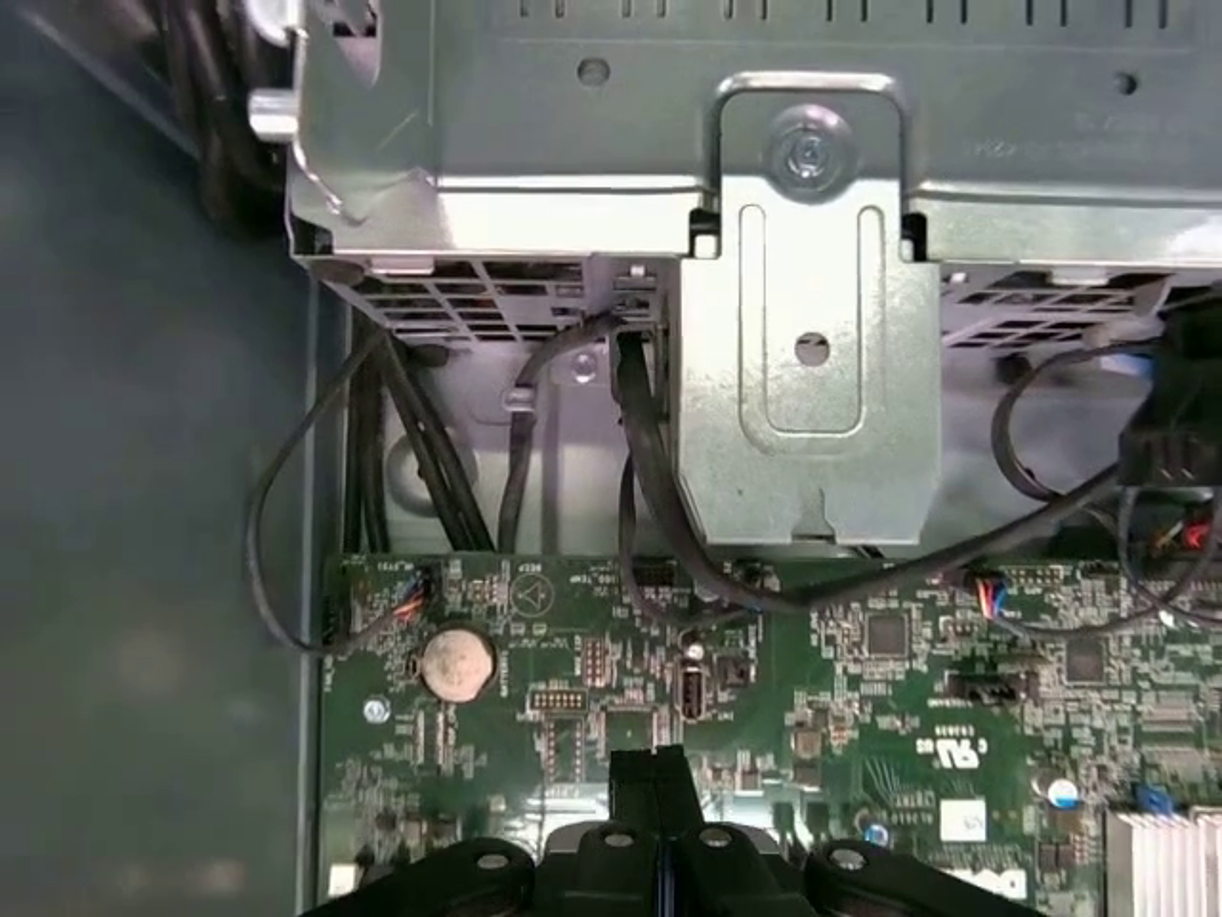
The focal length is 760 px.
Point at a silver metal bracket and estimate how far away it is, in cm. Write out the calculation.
Location: (808, 377)
Endpoints: (806, 73), (806, 537)
Span in pixels = 537 - 73 = 464 px
Physical span: about 8.6 cm
Distance = focal length * physical span / span in pixels = 760 * 8.6 / 464 = 14.1 cm
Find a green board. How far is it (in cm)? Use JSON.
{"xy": [888, 717], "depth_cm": 21.7}
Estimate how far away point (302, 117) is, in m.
0.080
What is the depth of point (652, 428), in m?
0.148
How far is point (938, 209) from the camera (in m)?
0.141
